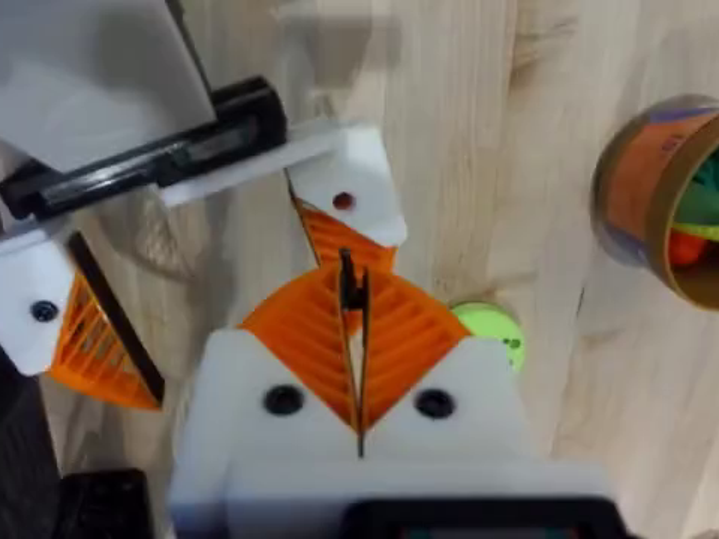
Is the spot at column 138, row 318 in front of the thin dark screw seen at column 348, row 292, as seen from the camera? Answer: no
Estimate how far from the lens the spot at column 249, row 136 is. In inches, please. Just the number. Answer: 7.7
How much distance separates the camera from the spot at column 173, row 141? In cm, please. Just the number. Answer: 18.8
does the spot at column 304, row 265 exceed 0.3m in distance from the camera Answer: yes
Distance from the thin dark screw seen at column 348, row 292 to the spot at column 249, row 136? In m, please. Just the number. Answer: 0.067
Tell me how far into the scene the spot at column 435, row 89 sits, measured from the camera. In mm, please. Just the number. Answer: 391
